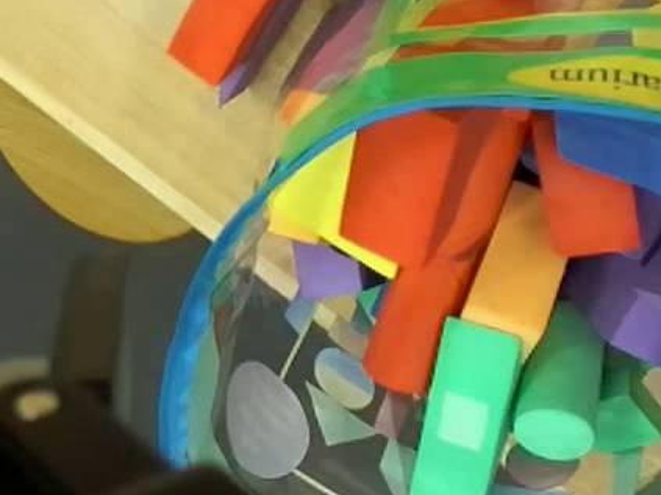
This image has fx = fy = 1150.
As far as I can tell, point [185, 124] is 77.8 centimeters from the camera.
Looking at point [449, 253] and point [208, 106], the one further back is point [208, 106].
From the viewpoint of this photo, point [575, 160] is 50.9 centimeters away.
Checking point [278, 342] against point [82, 177], the one with less depth is point [278, 342].
Between point [199, 222] and point [449, 253], the distance is 29.2 centimeters.
Point [199, 222] sits 81.7 centimeters from the camera.
